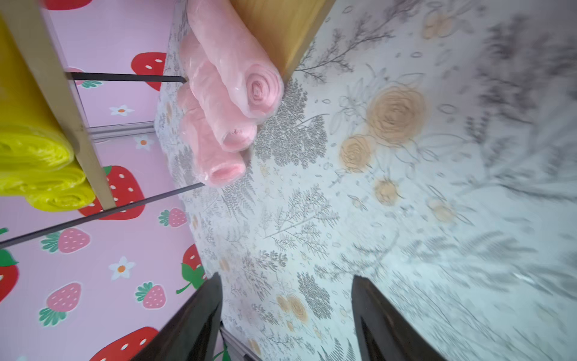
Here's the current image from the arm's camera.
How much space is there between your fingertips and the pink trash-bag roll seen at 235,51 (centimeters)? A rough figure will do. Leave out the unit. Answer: 18
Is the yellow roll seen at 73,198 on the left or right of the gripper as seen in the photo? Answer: left
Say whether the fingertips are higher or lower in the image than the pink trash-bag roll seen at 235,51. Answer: lower
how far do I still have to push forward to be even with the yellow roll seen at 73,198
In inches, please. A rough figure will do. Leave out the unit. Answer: 5
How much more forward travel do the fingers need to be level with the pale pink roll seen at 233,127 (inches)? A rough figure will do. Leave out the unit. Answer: 6
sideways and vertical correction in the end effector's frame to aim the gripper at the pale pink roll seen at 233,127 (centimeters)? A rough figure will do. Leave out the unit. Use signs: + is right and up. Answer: [-6, 3]
